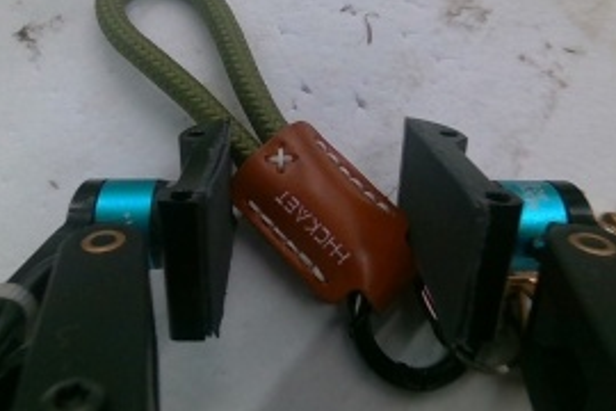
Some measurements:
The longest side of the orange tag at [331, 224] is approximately 4 cm.
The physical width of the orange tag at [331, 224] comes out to 2 cm.
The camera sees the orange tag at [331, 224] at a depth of 9 cm.
